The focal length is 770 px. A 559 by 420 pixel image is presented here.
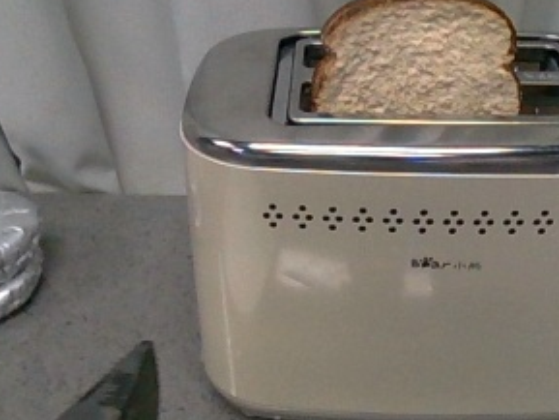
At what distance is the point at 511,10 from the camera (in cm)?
60.3

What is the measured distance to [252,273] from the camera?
1.201ft

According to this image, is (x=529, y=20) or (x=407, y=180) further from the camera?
(x=529, y=20)

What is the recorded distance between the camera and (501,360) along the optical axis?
38.3 cm

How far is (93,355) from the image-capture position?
48.7 cm

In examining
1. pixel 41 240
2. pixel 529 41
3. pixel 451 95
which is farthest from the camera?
pixel 41 240

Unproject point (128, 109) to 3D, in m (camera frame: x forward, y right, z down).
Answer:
(0.637, -0.123, -0.083)

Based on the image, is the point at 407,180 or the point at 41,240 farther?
the point at 41,240

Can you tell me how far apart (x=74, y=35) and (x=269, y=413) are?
0.34 m

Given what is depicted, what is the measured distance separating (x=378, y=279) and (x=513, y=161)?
3.28 inches

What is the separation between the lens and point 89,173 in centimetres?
64.0

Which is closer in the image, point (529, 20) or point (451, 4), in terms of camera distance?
point (451, 4)

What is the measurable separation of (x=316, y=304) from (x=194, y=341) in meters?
0.15

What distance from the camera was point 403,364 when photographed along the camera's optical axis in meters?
0.39

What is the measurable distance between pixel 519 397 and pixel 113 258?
30.7 centimetres

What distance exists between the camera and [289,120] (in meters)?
0.35

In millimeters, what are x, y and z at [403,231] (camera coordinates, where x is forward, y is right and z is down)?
(343, 55, 9)

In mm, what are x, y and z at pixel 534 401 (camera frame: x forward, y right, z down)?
(399, 133, 100)

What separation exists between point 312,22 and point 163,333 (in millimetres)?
252

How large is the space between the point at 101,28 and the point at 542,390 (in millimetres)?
417

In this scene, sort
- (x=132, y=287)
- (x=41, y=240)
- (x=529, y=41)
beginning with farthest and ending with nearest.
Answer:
(x=41, y=240), (x=132, y=287), (x=529, y=41)

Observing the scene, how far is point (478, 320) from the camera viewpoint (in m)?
0.37

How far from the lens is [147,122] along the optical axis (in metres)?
0.64
